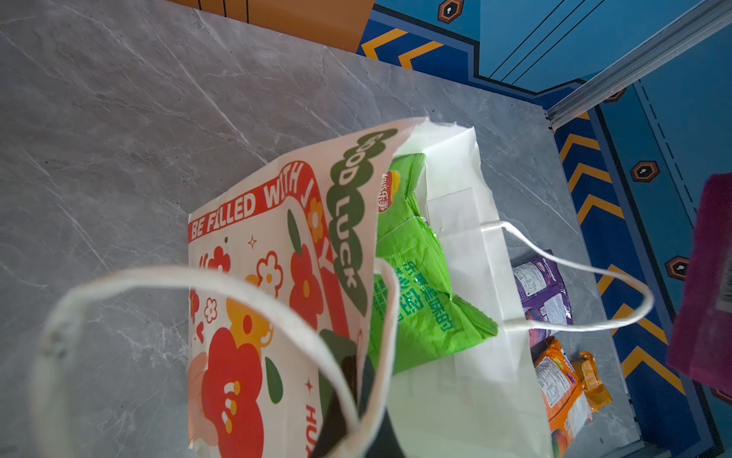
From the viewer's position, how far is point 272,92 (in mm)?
414

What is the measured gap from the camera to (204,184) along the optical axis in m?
0.342

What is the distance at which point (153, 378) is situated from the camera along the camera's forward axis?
0.274 meters

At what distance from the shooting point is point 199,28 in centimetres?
40.0

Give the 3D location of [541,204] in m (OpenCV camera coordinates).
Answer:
(0.414, -0.043, 0.572)

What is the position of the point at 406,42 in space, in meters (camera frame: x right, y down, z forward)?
(0.098, -0.337, 0.507)

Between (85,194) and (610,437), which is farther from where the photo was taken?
(610,437)

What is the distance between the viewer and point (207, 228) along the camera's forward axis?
252 mm

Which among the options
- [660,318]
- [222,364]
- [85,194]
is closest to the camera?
[222,364]

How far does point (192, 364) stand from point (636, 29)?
915 millimetres

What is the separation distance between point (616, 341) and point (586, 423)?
0.780 ft

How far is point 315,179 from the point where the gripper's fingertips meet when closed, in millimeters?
79

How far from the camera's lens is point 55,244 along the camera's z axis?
27.5 cm

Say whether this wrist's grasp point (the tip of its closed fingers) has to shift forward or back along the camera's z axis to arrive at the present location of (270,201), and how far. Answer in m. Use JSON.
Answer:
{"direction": "forward", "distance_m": 0.071}

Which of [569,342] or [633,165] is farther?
[633,165]

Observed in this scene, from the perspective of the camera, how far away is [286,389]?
137mm

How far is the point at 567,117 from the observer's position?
2.261 ft

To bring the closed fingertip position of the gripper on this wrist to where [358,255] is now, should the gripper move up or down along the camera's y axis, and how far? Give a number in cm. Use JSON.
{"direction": "up", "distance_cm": 4.1}

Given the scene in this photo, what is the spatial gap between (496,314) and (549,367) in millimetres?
367

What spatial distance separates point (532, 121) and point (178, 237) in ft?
2.574

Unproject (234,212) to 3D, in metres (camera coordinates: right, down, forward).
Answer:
(-0.098, -0.010, 0.205)

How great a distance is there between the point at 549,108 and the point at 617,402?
2.154ft

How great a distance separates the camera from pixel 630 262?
1.871 ft

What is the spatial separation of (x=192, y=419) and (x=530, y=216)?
64.0cm

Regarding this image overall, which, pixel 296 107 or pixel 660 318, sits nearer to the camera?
pixel 296 107

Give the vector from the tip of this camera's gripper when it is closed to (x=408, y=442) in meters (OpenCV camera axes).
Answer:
(0.033, 0.077, 0.066)

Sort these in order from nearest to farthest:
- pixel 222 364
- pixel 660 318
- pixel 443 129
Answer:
pixel 443 129
pixel 222 364
pixel 660 318
